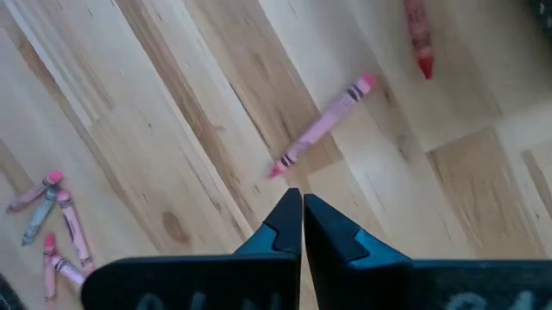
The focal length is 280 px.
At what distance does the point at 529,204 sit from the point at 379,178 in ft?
0.28

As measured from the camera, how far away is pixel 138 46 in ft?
0.66

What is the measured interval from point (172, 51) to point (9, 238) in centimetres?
28.6

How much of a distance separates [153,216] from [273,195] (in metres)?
0.11

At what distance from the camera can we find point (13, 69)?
23.4cm

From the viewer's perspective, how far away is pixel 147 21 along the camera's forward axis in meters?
0.19

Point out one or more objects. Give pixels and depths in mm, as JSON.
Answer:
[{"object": "red crayon", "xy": [419, 36], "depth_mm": 153}, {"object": "pink crayon", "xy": [321, 127], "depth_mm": 181}]

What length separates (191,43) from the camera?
0.621ft

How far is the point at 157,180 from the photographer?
8.89 inches

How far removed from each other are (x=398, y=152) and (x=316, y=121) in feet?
0.18

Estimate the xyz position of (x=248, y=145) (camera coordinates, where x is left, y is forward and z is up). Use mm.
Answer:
(23, 198, 7)

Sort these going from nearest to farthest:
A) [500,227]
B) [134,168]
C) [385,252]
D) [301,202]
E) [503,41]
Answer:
[385,252] → [301,202] → [503,41] → [500,227] → [134,168]

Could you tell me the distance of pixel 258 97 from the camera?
18.7 centimetres

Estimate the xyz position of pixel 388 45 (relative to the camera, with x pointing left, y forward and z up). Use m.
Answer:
(-0.061, 0.160, 0.063)

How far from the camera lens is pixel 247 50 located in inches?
7.13

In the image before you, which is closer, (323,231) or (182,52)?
(323,231)

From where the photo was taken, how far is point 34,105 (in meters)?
0.24

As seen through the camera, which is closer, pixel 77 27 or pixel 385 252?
pixel 385 252
